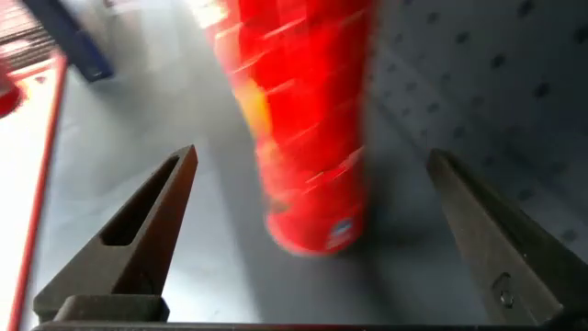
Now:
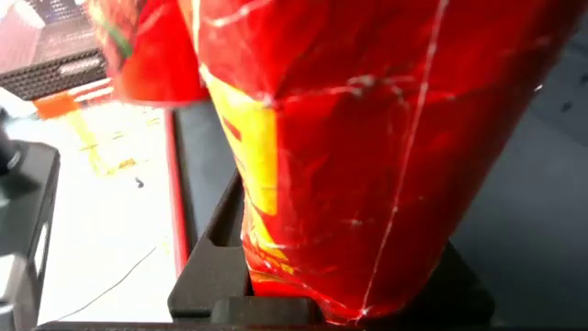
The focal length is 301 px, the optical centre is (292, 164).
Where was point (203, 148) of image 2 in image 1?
[70, 156]
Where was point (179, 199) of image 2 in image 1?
[33, 212]
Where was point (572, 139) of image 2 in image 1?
[411, 142]
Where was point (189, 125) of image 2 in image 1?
[65, 130]
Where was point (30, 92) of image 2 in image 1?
out of view
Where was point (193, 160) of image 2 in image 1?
[57, 169]
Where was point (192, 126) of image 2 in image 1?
[67, 131]
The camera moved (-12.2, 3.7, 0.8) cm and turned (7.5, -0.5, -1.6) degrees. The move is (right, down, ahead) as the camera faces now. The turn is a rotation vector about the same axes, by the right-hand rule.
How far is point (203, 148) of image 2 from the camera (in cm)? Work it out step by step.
Same point in image 1: (70, 156)
Lens distortion: small
With the camera's turn undone = (70, 156) rotated by (-7.5, 0.5, 1.6) degrees = (73, 189)
Shift in x = 73 - 203 = -130 px
Pixels from centre = 73 - 292 = -219 px
Depth = (focal length * move right - pixels from centre * move ahead) / shift = (301 * (-12.2) - (-219) * 0.8) / (-130) = (-3672.2 - (-175.2)) / (-130) = -3497 / (-130) = 26.9 cm
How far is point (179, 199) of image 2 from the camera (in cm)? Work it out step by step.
Same point in image 1: (33, 212)
Lens distortion: small
With the camera's turn undone = (33, 212) rotated by (-7.5, 0.5, 1.6) degrees = (28, 245)
Shift in x = 28 - 179 = -151 px
Pixels from centre = 28 - 292 = -264 px
Depth = (focal length * move right - pixels from centre * move ahead) / shift = (301 * (-12.2) - (-264) * 0.8) / (-151) = (-3672.2 - (-211.2)) / (-151) = -3461 / (-151) = 22.9 cm
